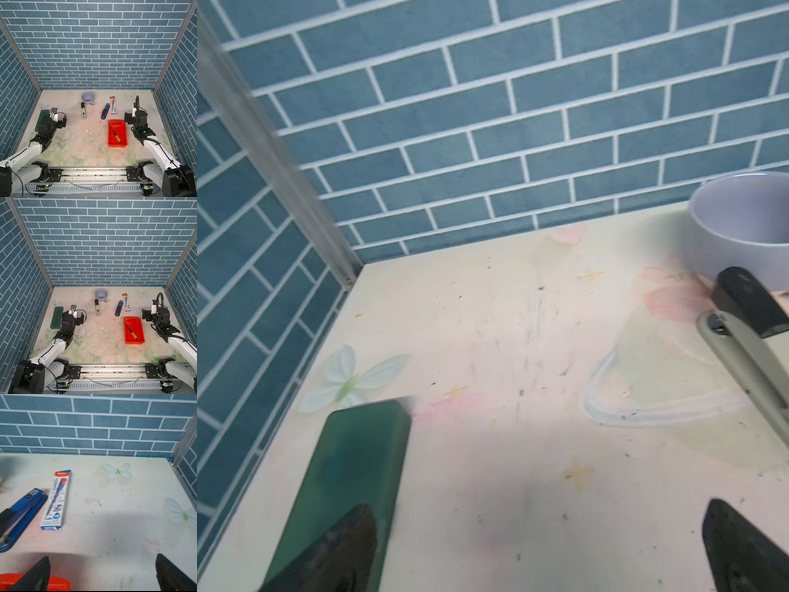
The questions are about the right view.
Looking down the gripper's axis, the fingertips are behind the dark green case at column 362, row 451 by 136 millimetres.
The lateral and vertical move bringing the gripper in line with the lilac mug at column 767, row 231 is 236 millimetres to the right and 8 millimetres up.
In the left-right direction, the dark green case at column 362, row 451 is displaced from the claw by 142 millimetres to the left.
In the gripper's forward direction, the gap from the tips to the lilac mug at column 767, row 231 measures 272 millimetres.
